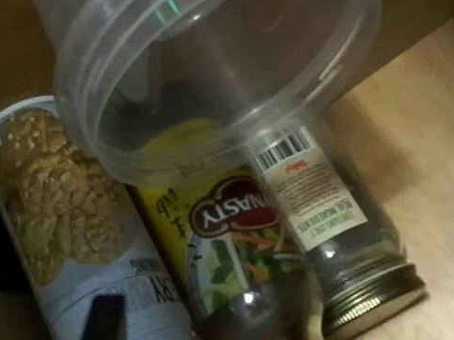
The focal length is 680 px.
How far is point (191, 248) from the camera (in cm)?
31.6
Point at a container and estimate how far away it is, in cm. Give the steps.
Pixel: (80, 239)
Edge pixels: (39, 305), (153, 247)
Size in pixels = sqrt((153 - 39)**2 + (305 - 247)**2) = 128 px
Physical size ~ 5.4 cm
Depth = focal length * physical size / size in pixels = 680 * 5.4 / 128 = 28.7 cm
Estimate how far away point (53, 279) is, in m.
0.285
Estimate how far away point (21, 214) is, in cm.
29.7
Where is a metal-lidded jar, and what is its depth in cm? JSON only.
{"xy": [342, 227], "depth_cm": 36.1}
